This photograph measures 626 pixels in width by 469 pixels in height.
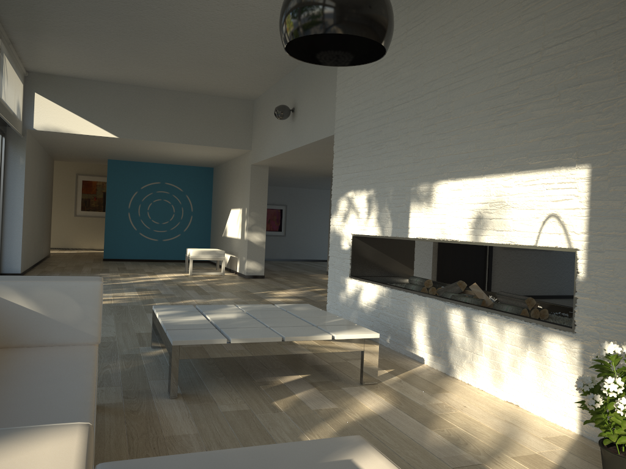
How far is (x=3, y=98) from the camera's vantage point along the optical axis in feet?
21.4

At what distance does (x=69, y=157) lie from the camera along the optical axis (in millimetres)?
11605

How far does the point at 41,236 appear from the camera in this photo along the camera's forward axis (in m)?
10.6

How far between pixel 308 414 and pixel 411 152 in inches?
86.7

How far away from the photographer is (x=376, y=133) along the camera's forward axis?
466 cm

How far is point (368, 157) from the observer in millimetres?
4783

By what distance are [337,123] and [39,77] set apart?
5.22m

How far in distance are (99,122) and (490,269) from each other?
6292 millimetres

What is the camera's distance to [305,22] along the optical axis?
1.22 m

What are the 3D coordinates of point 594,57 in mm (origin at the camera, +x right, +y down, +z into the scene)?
(1340, -809, 2580)

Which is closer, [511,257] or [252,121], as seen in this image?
[511,257]

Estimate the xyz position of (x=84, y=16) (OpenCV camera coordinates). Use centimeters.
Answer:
(-241, -223, 573)

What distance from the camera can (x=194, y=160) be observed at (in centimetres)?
1116

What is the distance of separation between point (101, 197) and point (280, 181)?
581cm

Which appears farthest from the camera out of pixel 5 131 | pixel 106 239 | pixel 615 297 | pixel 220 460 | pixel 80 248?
pixel 80 248

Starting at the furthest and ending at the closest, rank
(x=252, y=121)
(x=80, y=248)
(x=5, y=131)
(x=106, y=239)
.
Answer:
(x=80, y=248)
(x=106, y=239)
(x=252, y=121)
(x=5, y=131)

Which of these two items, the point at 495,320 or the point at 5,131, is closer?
the point at 495,320

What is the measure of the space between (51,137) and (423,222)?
7.11 metres

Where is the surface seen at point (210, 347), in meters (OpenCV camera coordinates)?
(-0.55, 0.64, 2.90)

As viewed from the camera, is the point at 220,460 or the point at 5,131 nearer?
the point at 220,460

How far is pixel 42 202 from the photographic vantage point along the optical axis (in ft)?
34.4

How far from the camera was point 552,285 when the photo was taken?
822 centimetres

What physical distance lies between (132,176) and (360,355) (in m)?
9.17
